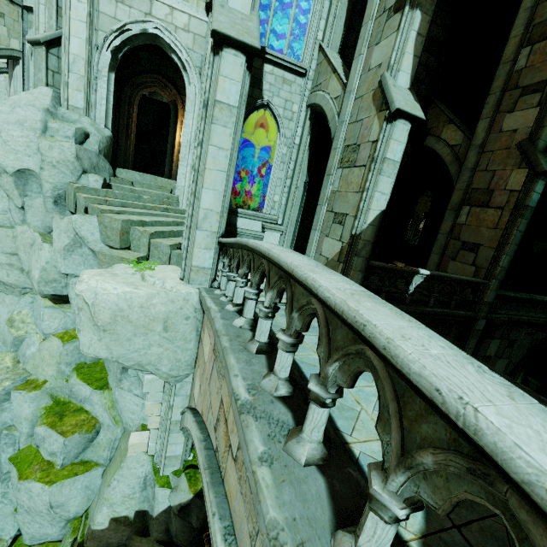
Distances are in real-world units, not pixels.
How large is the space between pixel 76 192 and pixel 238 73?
20.9ft

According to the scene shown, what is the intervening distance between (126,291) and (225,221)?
99.0 inches

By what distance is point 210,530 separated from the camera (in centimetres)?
300

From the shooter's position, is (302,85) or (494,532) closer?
(494,532)

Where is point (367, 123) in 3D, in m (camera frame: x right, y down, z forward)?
(2.57, -4.11, 7.50)

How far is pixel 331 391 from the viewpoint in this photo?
1843 mm

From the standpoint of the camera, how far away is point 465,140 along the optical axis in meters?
11.0

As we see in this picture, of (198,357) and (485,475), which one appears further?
(198,357)

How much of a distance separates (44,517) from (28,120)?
11.9 metres

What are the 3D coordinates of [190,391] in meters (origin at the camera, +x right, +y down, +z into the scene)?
(-2.16, 3.07, 7.10)

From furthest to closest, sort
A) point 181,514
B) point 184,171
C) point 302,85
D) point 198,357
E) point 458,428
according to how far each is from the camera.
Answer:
1. point 302,85
2. point 184,171
3. point 181,514
4. point 198,357
5. point 458,428

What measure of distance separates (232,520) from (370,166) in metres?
7.48

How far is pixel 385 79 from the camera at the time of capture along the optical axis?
678cm

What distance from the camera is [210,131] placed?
18.0 feet

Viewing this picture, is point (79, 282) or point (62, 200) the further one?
point (62, 200)

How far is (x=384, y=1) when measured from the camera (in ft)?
24.3

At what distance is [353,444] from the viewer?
2615 millimetres

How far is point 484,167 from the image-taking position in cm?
1014

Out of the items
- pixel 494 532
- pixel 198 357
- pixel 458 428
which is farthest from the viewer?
pixel 198 357

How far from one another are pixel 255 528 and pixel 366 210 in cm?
678

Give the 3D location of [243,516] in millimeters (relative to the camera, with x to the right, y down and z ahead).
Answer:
(-274, 2195, 2469)

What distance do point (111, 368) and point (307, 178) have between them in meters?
10.2

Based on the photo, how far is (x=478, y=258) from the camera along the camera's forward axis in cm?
996
